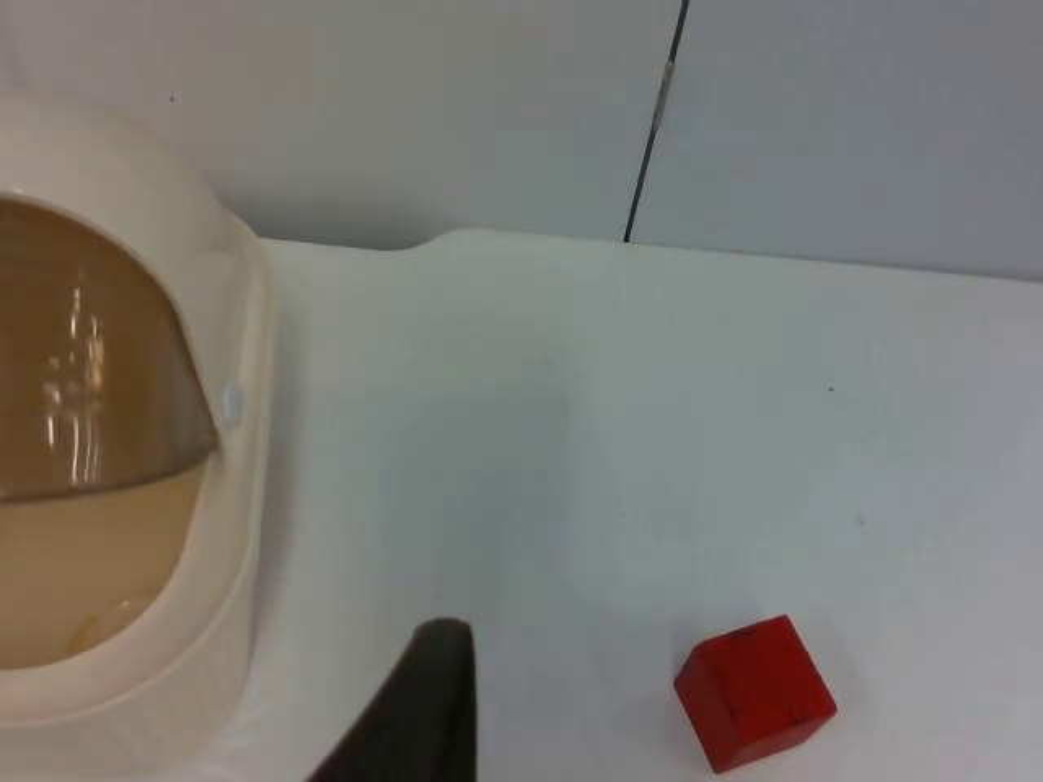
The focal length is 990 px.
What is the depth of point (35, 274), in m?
0.317
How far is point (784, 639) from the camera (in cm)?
47.0
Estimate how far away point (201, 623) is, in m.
0.360
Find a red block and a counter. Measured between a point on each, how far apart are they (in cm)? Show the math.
Red block: pixel (753, 693), depth ≈ 45.3 cm
Counter: pixel (734, 458), depth ≈ 59.5 cm
Difference across the image ≈ 10.3 cm
Depth difference = 59.5 - 45.3 = 14.2 cm
Distance = sqrt(difference across the image^2 + depth difference^2) = sqrt(10.3^2 + 14.2^2) = 17.5 cm
